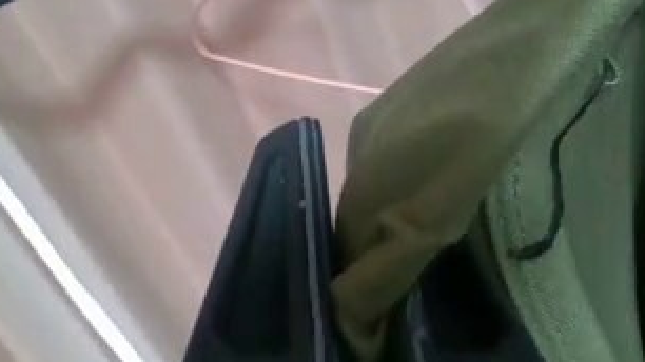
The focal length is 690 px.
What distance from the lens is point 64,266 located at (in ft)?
2.422

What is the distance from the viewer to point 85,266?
0.745 metres

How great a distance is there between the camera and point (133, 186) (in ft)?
2.530

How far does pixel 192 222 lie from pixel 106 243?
104 mm

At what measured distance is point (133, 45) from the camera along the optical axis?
69.4cm

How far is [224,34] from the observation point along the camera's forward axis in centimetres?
74.9

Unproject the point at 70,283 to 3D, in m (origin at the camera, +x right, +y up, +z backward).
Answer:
(-0.278, -0.112, -0.752)

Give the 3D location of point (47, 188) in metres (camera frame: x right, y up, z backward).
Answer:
(-0.277, -0.007, -0.685)

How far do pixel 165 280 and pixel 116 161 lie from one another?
0.167 meters

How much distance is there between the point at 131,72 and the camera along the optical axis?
2.322 feet

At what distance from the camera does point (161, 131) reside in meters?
0.749

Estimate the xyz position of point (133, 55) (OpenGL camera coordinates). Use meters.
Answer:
(-0.193, 0.129, -0.700)

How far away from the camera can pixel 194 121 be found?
2.494 ft

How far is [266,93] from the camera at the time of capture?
2.620 feet

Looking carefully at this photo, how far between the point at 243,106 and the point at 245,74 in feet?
0.130
